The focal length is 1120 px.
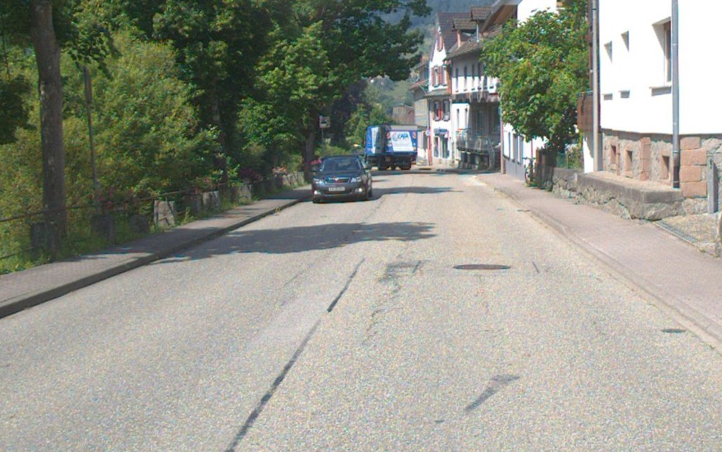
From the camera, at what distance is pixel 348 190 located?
1417 inches

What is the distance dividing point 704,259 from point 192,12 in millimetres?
22576

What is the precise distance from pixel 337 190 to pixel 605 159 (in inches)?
368

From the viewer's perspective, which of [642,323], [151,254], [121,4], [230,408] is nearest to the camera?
[230,408]

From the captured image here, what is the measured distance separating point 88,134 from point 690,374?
63.3ft

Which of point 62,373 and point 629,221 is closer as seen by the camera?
point 62,373

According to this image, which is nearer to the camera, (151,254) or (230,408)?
(230,408)

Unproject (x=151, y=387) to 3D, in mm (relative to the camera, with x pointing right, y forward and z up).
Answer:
(-1403, 7855, -1039)

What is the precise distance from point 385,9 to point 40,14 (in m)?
47.5

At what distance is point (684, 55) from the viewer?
20.5 m

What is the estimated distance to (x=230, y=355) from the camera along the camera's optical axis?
29.7 feet

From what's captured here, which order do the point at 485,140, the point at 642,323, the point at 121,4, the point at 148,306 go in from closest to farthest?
the point at 642,323 < the point at 148,306 < the point at 121,4 < the point at 485,140

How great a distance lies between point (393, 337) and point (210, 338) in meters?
1.58

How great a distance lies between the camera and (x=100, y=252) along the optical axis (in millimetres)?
18919

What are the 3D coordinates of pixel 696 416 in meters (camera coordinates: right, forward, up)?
(2.00, 6.57, -1.09)

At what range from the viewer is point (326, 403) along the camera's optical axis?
7095 mm

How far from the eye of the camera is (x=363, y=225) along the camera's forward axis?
80.1ft

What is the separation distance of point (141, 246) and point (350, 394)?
13.0 meters

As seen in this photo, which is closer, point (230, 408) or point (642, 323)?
point (230, 408)

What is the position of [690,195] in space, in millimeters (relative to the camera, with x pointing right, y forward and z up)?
(6241, 20702, 541)

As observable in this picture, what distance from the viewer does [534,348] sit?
898cm

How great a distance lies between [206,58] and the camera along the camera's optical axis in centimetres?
3449

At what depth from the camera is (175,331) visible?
34.7 feet
